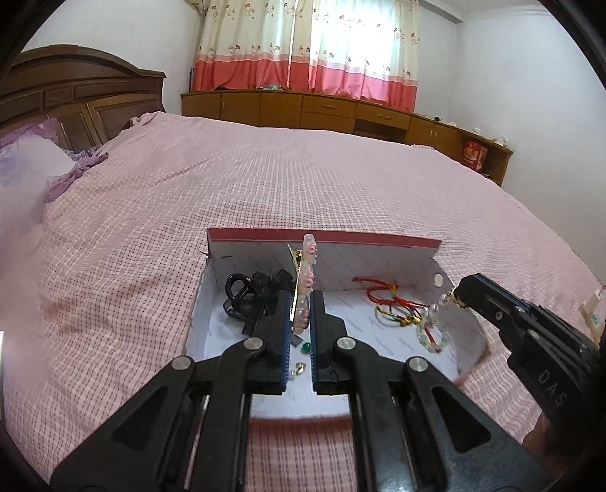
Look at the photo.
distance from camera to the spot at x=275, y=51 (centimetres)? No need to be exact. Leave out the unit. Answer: 171
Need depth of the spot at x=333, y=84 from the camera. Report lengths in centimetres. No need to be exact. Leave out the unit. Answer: 202
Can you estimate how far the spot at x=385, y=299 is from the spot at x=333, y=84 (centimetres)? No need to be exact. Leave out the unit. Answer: 247
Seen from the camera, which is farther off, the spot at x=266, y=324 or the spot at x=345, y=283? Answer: spot at x=345, y=283
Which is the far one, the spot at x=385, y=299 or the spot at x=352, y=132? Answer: spot at x=352, y=132
